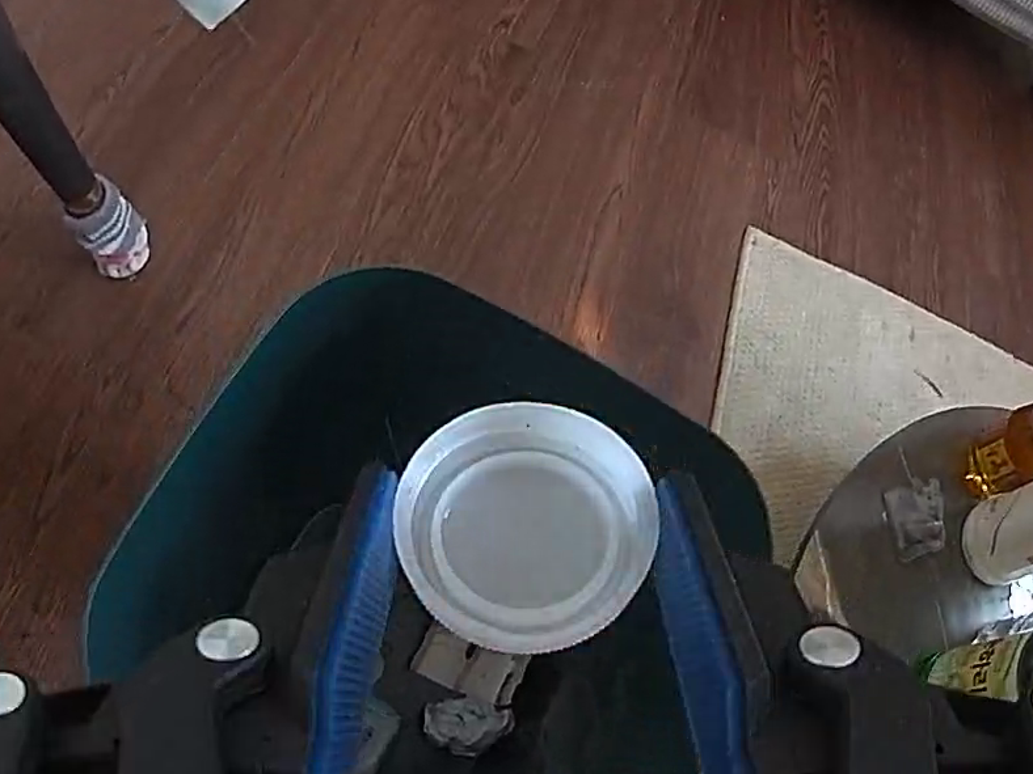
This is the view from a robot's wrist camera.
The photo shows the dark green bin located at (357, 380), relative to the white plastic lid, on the left.
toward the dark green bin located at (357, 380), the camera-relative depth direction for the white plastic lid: farther
